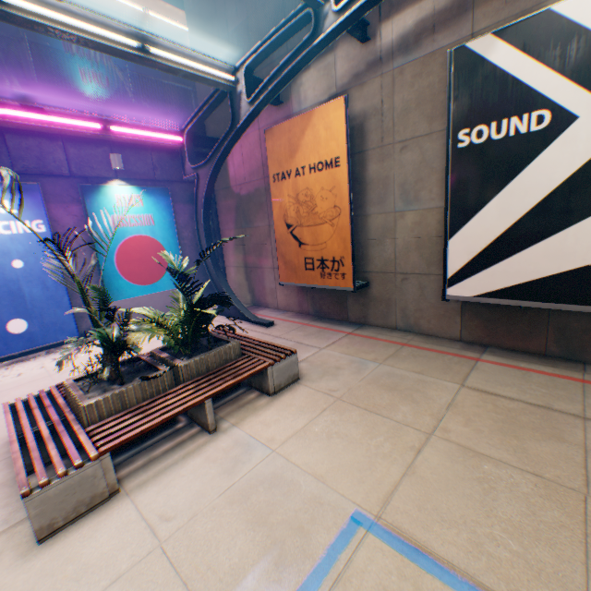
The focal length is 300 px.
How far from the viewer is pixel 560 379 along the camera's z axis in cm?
495

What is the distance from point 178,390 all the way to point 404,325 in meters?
5.57

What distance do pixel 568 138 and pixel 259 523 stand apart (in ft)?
21.2

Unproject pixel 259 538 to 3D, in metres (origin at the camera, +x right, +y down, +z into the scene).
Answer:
(-0.35, 2.32, 2.82)

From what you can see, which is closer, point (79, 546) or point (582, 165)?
point (79, 546)

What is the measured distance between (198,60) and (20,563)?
349 inches

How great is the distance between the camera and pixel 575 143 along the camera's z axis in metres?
4.26

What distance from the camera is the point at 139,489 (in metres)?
3.50

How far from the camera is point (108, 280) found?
9.23 m

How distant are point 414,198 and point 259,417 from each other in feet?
18.7

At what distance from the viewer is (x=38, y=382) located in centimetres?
659

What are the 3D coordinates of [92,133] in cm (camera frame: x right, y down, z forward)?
(-538, -430, 784)

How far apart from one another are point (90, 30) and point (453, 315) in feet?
29.6

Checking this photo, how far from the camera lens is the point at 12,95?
7.45m

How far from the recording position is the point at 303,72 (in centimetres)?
795

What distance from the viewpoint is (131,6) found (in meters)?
14.0

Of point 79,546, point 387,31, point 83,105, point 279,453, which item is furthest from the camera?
point 83,105

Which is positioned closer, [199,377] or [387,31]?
[199,377]

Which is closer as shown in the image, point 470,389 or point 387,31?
point 470,389

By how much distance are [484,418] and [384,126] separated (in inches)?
247

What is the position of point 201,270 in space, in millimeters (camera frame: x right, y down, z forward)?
(-3707, -1004, 11688)

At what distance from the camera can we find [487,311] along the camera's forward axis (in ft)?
20.6

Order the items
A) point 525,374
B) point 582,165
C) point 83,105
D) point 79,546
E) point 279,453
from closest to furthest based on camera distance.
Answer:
point 79,546
point 279,453
point 582,165
point 525,374
point 83,105
